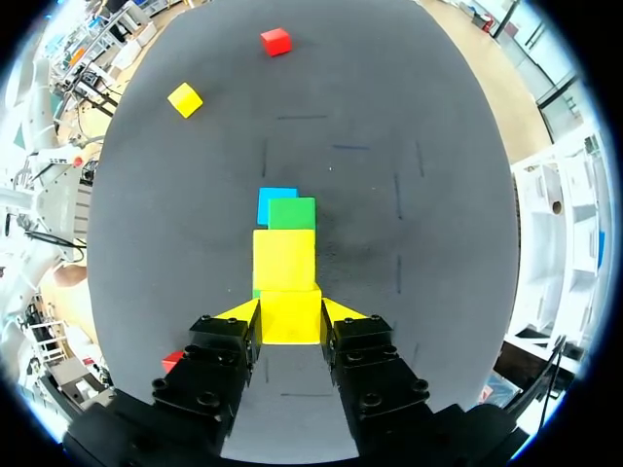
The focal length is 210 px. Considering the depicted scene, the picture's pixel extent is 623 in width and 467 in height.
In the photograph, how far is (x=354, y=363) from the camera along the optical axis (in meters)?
0.062

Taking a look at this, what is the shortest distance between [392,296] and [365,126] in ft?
0.560

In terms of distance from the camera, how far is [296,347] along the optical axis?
0.176m

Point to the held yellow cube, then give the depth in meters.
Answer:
(289, 301), 0.105 meters

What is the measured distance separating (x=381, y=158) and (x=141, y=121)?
13.51 inches

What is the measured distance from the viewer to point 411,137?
18.2 cm

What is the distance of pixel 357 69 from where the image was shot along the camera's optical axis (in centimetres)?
19.3

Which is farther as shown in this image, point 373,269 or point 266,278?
point 373,269

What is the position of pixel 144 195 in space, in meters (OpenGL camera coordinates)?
(-0.195, 0.041, -0.205)

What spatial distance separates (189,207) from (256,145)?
9.6 cm

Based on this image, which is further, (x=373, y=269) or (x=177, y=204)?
(x=177, y=204)

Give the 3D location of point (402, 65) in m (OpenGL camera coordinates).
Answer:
(0.142, 0.221, -0.189)

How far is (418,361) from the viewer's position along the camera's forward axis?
0.531ft

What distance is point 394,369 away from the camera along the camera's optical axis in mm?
55

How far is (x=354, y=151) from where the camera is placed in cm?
18.6

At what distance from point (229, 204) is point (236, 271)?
6.5 cm

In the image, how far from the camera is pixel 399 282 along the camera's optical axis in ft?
0.566

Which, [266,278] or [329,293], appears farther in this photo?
[329,293]
